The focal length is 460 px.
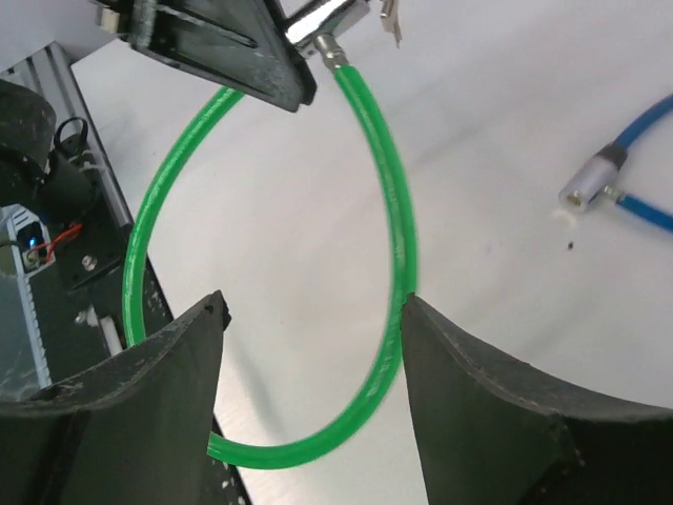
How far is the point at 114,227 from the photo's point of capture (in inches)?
17.60

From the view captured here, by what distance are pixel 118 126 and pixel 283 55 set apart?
0.389m

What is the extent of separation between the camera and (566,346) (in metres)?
0.330

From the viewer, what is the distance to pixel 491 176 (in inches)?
15.78

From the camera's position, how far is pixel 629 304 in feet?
1.096

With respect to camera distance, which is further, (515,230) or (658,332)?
(515,230)

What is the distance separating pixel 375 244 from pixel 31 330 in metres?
0.337

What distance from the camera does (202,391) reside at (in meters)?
0.115

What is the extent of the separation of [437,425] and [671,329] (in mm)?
301

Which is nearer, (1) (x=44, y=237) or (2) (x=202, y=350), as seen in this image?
(2) (x=202, y=350)

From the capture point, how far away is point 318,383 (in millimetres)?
352

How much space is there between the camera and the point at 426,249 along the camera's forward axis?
383 millimetres

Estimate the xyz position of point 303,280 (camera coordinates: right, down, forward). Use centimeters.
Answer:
(-2.9, 2.4, 39.3)

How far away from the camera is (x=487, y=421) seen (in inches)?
3.02

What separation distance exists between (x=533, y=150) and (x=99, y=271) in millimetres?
417

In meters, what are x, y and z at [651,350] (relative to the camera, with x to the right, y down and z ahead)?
(0.217, 0.068, 0.318)

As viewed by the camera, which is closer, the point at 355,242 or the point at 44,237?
the point at 355,242

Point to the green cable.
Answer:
(395,233)
